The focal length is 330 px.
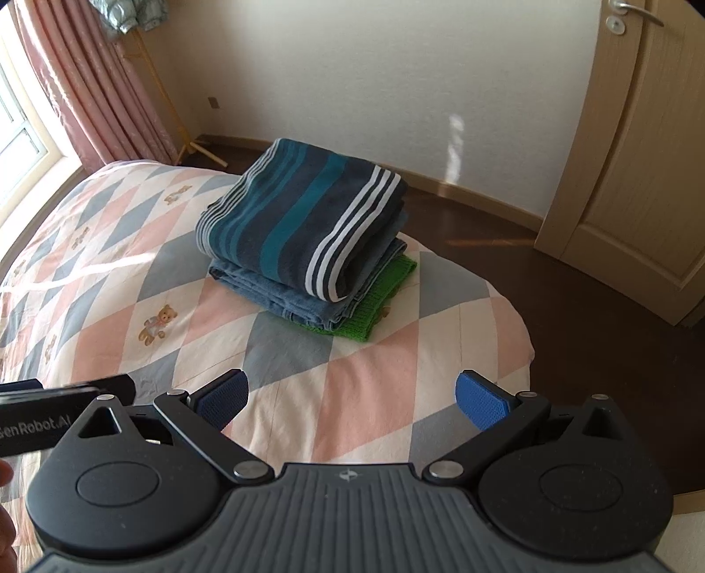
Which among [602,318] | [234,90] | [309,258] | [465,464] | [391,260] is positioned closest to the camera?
[465,464]

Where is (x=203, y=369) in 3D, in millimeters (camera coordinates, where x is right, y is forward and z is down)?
(-217, 443, 101)

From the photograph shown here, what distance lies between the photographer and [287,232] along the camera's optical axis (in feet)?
1.261

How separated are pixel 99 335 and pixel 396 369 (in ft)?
1.695

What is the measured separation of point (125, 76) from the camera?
1.124 m

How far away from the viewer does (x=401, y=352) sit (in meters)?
0.426

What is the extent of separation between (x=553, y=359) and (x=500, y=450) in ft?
3.596

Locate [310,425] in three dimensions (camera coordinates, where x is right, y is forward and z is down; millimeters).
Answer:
(-52, 392, 156)

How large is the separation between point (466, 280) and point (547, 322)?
724mm

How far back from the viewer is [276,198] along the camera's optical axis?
0.429m

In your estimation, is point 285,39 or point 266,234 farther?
point 285,39

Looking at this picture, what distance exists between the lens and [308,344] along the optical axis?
1.476 ft

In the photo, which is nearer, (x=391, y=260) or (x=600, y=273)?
(x=391, y=260)

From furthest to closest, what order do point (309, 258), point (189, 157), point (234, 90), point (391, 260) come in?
point (189, 157) > point (234, 90) > point (391, 260) > point (309, 258)

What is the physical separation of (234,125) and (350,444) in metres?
1.935

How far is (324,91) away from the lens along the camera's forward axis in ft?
4.024

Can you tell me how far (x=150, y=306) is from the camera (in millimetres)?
501

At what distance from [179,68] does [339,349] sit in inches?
78.65

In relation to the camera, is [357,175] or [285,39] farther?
[285,39]

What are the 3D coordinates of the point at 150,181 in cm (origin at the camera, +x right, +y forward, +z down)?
(-55.9, 74.9, -33.0)

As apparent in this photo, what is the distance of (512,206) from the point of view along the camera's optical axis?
1216 millimetres

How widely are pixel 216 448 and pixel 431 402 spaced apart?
0.351m

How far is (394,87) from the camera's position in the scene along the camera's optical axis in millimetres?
1064
